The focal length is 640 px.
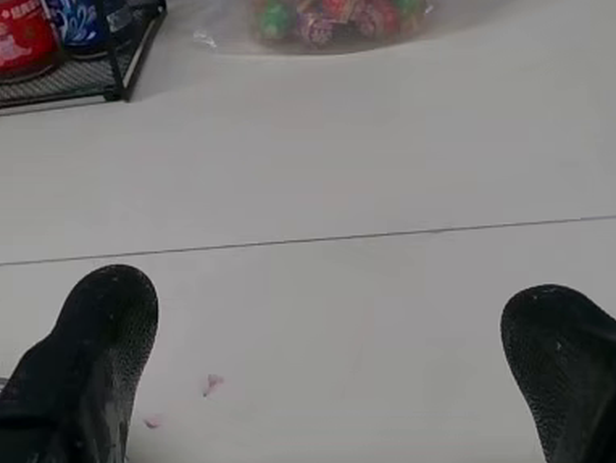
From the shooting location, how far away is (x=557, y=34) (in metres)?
0.432

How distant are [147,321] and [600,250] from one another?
19.5 centimetres

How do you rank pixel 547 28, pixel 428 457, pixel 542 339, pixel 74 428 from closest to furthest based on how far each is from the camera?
pixel 74 428 < pixel 542 339 < pixel 428 457 < pixel 547 28

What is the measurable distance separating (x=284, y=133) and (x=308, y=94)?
0.052m

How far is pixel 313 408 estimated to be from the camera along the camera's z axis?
188mm

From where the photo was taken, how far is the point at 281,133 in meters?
0.349

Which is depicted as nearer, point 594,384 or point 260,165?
point 594,384

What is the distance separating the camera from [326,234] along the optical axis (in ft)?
0.872

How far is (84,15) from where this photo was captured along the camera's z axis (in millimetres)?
449

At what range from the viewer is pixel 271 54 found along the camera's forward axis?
45.0 centimetres

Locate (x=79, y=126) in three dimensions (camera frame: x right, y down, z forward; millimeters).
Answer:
(-140, -64, 383)

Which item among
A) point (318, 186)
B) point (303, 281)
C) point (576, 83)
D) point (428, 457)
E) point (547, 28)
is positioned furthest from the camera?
point (547, 28)

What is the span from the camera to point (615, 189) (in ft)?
0.903

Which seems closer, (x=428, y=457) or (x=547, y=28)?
(x=428, y=457)

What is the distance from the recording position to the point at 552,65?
39.0 cm

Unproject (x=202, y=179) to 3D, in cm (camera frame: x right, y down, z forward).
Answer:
(-5.3, -2.5, 31.4)

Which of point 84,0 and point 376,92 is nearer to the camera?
point 376,92

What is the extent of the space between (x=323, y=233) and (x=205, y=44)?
0.880 ft

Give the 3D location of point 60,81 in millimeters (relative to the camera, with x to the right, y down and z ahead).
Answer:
(-176, -106, 442)

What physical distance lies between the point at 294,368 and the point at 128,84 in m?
0.285

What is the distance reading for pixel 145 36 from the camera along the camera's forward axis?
0.494 meters

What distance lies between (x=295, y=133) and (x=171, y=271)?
0.412ft

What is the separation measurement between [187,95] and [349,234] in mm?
190
